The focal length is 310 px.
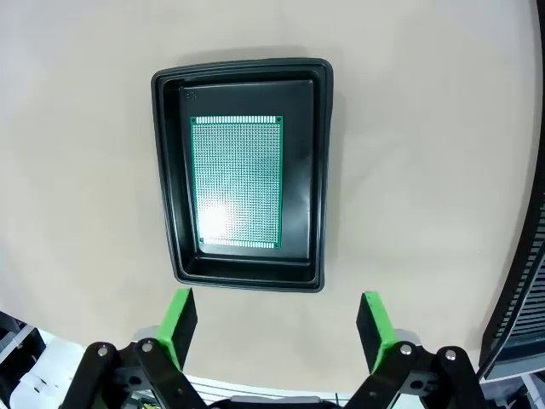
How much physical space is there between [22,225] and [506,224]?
1.937ft

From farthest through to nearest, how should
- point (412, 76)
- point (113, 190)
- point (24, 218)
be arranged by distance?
point (24, 218) > point (113, 190) > point (412, 76)

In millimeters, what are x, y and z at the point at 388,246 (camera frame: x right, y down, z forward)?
(108, 32, 270)

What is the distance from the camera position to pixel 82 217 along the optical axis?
0.300m

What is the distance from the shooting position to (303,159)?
250 millimetres

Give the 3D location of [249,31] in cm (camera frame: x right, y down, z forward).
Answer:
(-1.9, -14.7, 21.9)

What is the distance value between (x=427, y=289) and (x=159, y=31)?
359 millimetres

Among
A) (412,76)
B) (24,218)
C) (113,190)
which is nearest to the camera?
(412,76)

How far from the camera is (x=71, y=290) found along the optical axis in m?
0.345

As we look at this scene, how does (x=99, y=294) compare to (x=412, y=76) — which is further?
(x=99, y=294)

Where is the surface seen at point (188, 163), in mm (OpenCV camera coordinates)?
(-75, -43, 262)

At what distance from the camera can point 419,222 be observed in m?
0.259

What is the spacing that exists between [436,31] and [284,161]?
0.176m

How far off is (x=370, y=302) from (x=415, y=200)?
16.5 centimetres

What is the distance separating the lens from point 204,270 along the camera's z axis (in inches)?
10.98

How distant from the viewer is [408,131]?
23.3 centimetres

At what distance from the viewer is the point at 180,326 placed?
109mm

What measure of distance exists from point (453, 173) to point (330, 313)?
184mm

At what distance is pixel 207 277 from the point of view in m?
0.273

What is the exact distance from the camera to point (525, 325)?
10.21 inches

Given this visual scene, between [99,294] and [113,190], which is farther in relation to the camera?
[99,294]

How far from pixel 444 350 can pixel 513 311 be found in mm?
260
